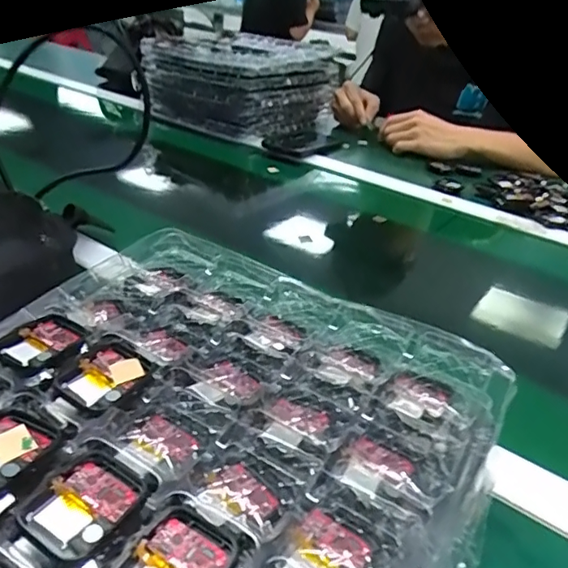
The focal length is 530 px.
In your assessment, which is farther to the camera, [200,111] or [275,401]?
[200,111]

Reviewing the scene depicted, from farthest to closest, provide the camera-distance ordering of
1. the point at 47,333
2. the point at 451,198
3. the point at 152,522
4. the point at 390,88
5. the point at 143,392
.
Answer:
the point at 390,88
the point at 451,198
the point at 47,333
the point at 143,392
the point at 152,522

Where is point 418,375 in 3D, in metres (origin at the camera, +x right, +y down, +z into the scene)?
(0.077, 0.052, 0.303)

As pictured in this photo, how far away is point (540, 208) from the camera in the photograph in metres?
0.73

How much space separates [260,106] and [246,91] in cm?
3.7

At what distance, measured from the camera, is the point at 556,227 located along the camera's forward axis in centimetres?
69.4

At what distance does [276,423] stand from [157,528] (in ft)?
0.26

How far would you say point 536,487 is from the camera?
1.040ft

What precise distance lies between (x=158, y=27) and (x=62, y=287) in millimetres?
1056

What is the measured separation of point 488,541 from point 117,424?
0.21 metres

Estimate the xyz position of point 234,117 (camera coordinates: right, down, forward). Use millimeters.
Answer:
(-84, -279, 884)

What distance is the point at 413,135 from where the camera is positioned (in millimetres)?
914

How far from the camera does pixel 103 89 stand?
117.4cm

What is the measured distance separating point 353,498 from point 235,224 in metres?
0.82

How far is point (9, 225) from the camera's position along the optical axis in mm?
399

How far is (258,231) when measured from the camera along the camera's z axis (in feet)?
3.56

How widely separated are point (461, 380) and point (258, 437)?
122 millimetres

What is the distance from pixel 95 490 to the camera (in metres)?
0.22

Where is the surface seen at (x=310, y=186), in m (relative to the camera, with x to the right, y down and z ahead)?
(0.056, -0.207, 1.119)

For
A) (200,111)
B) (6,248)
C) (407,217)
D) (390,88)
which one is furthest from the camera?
(390,88)

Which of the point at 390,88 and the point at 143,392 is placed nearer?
the point at 143,392

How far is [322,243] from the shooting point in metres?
1.23
